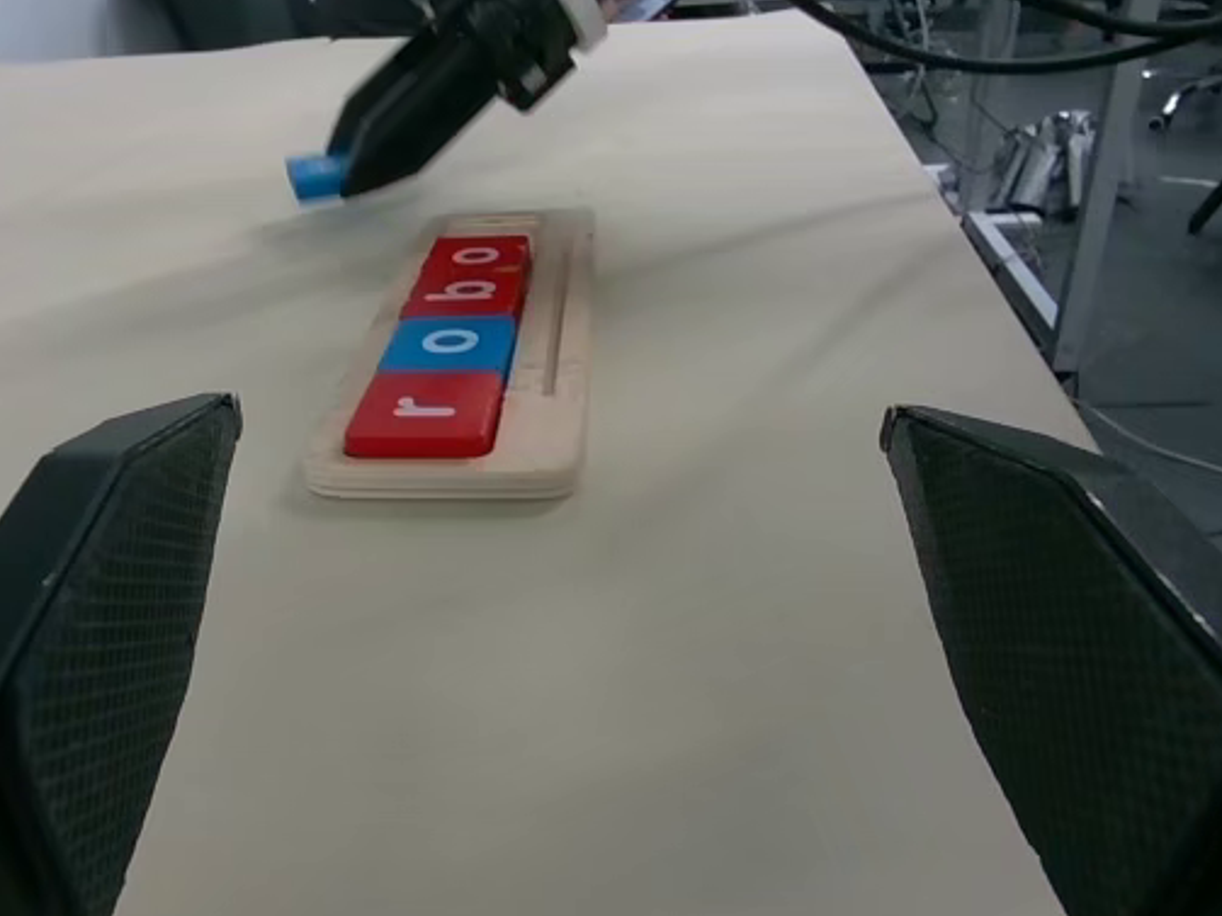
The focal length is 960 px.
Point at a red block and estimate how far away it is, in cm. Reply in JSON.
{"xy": [411, 416], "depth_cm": 22.9}
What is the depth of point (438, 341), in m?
0.262
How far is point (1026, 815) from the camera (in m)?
0.076
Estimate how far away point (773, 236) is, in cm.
34.3
